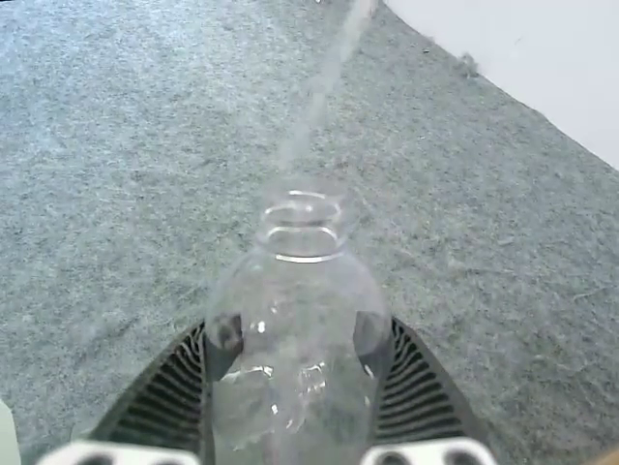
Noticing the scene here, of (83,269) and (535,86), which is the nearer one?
(83,269)

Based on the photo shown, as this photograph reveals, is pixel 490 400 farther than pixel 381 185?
No

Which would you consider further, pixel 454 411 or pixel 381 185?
pixel 381 185

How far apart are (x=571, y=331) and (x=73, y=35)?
44.7cm

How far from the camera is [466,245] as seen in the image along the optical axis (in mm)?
294

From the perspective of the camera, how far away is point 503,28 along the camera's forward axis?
42.6 centimetres

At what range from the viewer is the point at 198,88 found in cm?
35.7

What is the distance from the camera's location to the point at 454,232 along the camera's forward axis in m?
0.299

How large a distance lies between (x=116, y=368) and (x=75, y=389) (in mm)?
19

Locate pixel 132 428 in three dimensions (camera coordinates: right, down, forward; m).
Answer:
(-0.034, 0.036, 0.081)

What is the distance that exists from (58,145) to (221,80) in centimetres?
13.7

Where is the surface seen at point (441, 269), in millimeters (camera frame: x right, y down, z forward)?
(79, 23, 279)

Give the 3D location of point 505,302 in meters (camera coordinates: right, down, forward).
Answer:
(0.116, 0.043, 0.271)

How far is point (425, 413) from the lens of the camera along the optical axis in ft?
0.297

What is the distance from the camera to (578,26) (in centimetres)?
37.7

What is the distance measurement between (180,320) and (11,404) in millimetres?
83

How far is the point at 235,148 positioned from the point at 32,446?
8.40 inches

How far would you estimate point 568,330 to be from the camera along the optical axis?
10.44 inches

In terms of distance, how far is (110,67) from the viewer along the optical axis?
0.358 m

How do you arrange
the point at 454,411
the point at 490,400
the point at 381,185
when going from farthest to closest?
the point at 381,185, the point at 490,400, the point at 454,411

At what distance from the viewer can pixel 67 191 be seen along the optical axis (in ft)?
0.911

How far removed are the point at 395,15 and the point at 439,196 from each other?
0.892 feet

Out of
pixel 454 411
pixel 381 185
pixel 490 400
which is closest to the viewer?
pixel 454 411
